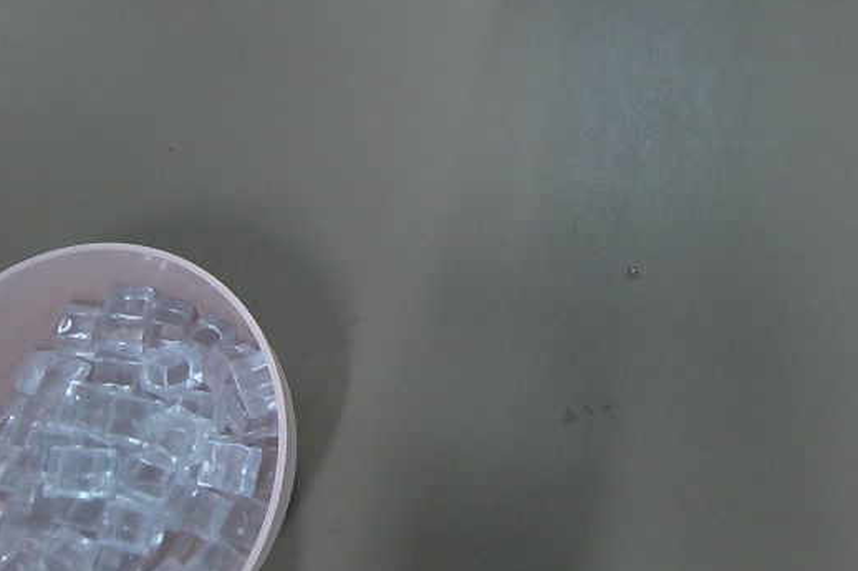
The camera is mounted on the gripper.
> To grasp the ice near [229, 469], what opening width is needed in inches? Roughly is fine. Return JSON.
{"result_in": 1}
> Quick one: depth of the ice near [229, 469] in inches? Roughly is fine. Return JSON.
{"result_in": 15}
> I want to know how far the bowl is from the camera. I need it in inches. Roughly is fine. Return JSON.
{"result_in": 15}
